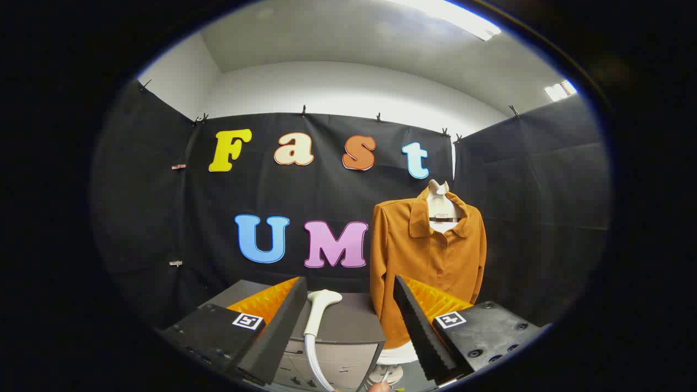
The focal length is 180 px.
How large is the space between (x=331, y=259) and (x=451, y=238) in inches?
27.27

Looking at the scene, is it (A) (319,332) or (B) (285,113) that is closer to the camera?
(A) (319,332)

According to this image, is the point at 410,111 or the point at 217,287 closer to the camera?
the point at 217,287

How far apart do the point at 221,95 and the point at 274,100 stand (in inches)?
22.09

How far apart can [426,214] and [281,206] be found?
768mm

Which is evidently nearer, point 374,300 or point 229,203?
point 374,300

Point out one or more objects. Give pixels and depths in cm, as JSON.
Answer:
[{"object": "shirt", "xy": [427, 267], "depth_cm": 45.8}]

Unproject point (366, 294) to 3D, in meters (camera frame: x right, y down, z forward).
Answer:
(0.068, 0.423, 0.578)

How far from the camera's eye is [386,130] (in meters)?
1.183

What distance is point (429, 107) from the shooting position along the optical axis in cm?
135.8

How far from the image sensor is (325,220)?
3.275ft

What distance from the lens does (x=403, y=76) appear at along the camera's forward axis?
4.537 feet

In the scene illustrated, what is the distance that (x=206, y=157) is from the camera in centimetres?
87.5

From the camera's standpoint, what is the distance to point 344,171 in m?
1.067

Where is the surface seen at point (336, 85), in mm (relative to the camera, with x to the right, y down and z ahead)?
(-101, -1036, 1201)

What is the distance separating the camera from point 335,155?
107.4 cm

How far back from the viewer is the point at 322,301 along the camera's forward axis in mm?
477

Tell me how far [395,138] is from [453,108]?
0.987m
